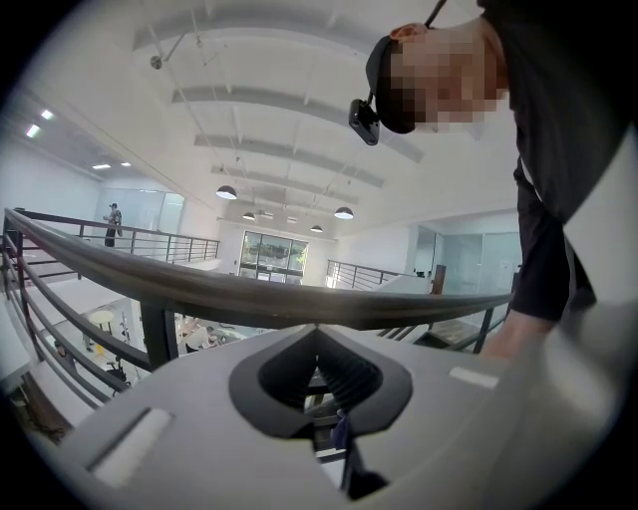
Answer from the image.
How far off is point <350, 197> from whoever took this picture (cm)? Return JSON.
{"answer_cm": 501.9}
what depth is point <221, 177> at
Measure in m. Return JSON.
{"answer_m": 4.411}
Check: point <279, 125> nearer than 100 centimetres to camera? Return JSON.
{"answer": false}
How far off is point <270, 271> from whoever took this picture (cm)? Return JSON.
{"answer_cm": 716.7}
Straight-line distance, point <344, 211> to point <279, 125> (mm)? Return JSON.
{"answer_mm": 2365}
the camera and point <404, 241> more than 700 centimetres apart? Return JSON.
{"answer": false}
